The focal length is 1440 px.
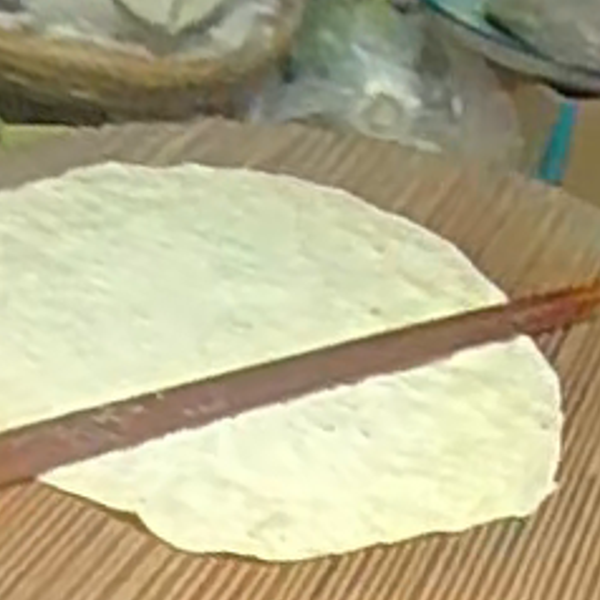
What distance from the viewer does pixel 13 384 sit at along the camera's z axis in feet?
2.713

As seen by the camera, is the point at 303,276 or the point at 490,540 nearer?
the point at 490,540

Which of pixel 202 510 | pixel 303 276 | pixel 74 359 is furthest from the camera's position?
pixel 303 276

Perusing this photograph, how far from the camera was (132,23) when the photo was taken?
1.287 meters

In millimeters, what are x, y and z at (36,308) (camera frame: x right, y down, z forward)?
(-166, 5, 900)

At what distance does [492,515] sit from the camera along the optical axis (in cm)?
80.9

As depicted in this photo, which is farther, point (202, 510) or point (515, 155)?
point (515, 155)

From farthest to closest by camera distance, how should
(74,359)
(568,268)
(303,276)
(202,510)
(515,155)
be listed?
(515,155) → (568,268) → (303,276) → (74,359) → (202,510)

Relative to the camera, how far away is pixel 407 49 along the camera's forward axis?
1635mm

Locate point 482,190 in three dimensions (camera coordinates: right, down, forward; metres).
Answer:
(0.145, -0.086, 1.185)

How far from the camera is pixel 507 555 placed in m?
0.792

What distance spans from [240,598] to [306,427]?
0.467ft

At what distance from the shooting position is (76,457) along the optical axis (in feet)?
2.582

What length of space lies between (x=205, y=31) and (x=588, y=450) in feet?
2.099

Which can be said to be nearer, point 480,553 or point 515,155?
point 480,553

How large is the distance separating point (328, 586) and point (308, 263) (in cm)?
31.2

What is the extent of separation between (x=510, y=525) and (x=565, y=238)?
1.437 feet

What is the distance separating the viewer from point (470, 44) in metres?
1.602

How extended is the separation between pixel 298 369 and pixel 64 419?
0.160m

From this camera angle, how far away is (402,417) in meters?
0.870

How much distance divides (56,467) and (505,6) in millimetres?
945

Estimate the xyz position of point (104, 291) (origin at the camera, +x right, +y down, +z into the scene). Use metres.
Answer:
(-0.128, -0.006, 0.942)

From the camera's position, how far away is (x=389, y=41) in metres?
1.626
